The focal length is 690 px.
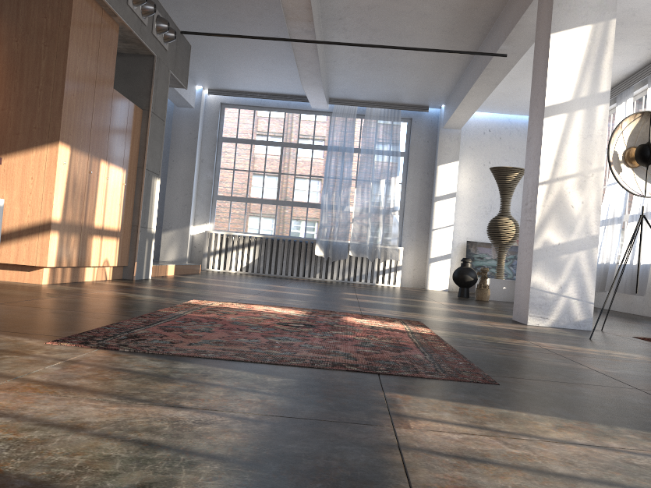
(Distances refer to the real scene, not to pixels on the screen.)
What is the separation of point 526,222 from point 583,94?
1.28 metres

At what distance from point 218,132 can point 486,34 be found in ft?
23.2

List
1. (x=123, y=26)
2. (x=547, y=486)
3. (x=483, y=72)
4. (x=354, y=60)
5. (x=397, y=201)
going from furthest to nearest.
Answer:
(x=397, y=201) > (x=354, y=60) > (x=483, y=72) > (x=123, y=26) > (x=547, y=486)

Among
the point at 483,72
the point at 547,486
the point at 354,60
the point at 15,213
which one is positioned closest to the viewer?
the point at 547,486

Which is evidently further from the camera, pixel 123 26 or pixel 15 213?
pixel 123 26

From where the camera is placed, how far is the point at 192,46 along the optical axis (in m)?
12.1

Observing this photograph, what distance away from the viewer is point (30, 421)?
158 cm

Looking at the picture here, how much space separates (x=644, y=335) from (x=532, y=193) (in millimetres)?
1621

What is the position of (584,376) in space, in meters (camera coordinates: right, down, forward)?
(1.18, 0.60, 3.13)

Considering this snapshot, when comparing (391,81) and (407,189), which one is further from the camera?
(407,189)

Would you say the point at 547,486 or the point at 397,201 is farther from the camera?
the point at 397,201

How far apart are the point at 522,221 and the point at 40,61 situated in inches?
186

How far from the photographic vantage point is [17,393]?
185 cm

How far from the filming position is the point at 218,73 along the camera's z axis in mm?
13809

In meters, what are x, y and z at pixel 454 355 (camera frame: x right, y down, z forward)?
(0.65, 0.56, 3.47)

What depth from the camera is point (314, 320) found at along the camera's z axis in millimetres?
4701

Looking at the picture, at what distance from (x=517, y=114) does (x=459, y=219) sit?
8.52 feet

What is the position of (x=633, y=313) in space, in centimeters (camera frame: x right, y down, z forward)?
(495, 112, 1107)

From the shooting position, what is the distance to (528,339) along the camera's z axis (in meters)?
4.81

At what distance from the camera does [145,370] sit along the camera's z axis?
92.2 inches

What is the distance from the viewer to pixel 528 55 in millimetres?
11003

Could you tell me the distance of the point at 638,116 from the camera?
5.80m

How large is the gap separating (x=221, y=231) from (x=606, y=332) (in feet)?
34.1
